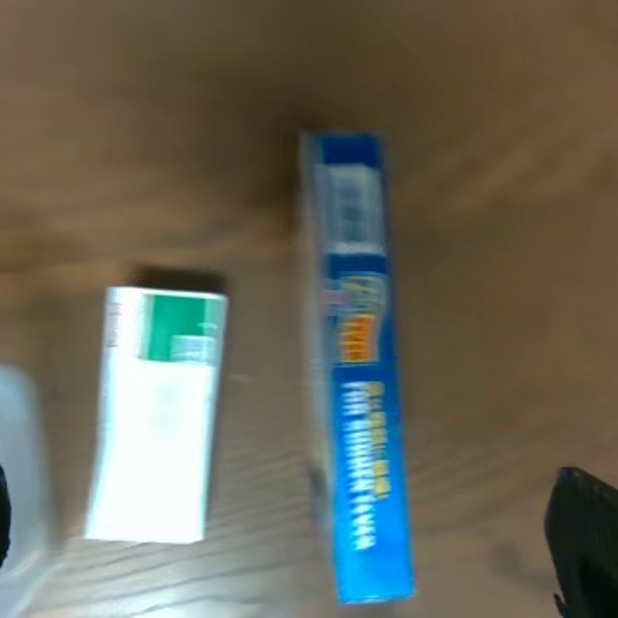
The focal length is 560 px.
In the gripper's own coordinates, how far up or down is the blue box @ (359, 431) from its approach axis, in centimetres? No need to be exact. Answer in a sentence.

In the gripper frame, the vertical correction needed to align with the blue box @ (359, 431) is 5 centimetres down.

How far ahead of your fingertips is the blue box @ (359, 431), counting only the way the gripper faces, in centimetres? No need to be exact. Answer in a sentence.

Projected onto the approach axis, the distance from the fingertips to the blue box @ (359, 431) comes to 9 centimetres.

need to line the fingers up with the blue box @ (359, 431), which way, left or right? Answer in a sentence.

In the photo, the blue box @ (359, 431) is found to the right of the gripper.

